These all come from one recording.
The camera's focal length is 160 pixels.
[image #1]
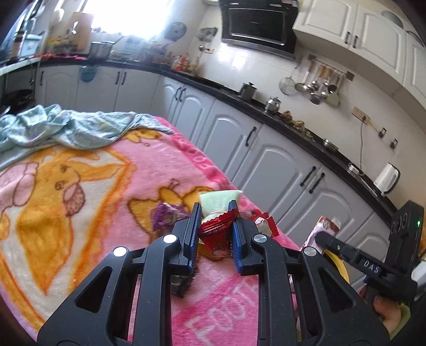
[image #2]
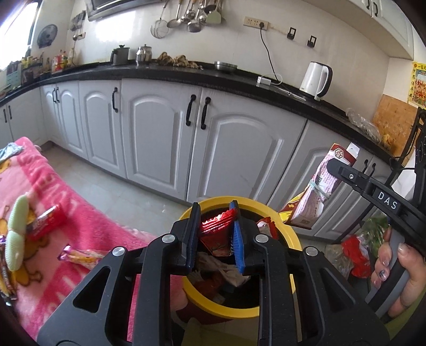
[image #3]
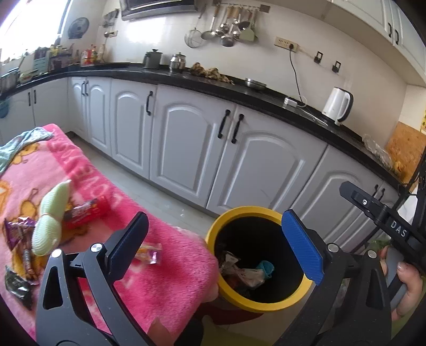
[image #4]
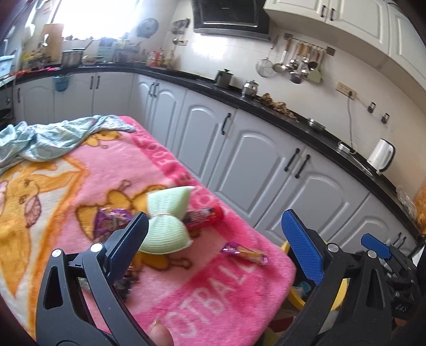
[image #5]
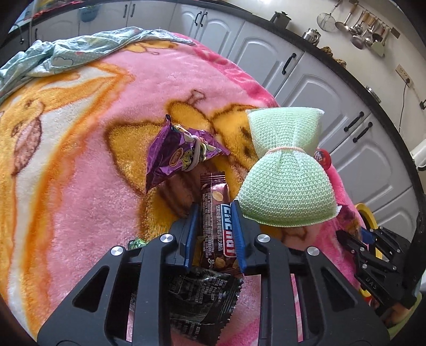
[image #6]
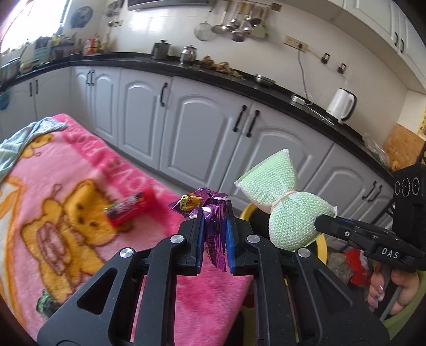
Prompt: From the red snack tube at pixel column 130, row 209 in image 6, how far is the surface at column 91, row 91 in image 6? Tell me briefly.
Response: Looks like 126 cm.

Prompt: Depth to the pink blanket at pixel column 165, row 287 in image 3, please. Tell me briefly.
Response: Close to 17 cm.

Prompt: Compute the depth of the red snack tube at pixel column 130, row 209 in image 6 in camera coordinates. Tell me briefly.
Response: It's 23 cm away.

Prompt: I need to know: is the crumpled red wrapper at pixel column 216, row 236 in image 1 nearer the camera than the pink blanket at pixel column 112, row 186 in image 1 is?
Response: Yep

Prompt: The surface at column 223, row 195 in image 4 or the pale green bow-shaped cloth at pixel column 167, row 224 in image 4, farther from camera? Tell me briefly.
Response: The surface at column 223, row 195 in image 4 is farther.

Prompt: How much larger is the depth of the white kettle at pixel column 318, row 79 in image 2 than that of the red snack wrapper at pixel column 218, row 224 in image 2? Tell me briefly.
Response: 56 cm.

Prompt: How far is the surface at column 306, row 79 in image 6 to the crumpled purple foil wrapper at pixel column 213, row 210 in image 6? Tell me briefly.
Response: Close to 121 cm.

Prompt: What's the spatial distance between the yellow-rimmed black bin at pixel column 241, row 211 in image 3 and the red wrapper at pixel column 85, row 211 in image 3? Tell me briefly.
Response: Roughly 34 cm in a straight line.

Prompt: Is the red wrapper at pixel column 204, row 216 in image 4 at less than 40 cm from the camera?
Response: Yep

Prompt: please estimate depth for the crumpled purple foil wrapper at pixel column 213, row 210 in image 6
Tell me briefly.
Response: Its depth is about 11 cm.

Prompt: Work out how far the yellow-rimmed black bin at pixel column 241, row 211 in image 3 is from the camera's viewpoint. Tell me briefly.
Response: Roughly 40 cm from the viewpoint.

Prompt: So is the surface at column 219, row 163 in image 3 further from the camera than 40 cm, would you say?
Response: Yep

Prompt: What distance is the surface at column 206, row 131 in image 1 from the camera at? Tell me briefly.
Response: The camera is 116 cm from the surface at column 206, row 131 in image 1.

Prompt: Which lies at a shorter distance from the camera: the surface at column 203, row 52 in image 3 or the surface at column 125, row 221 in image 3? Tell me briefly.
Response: The surface at column 125, row 221 in image 3 is nearer.

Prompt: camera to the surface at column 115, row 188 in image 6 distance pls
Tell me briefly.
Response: That's 27 cm.

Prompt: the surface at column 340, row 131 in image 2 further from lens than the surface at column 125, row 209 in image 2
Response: Nope

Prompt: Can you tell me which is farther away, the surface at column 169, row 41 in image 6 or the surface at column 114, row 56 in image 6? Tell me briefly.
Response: That would be the surface at column 169, row 41 in image 6.

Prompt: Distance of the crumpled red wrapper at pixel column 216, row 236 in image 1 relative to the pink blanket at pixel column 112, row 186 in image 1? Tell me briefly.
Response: Around 27 cm, point to point.

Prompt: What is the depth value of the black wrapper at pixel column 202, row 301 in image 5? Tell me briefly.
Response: 7 cm.

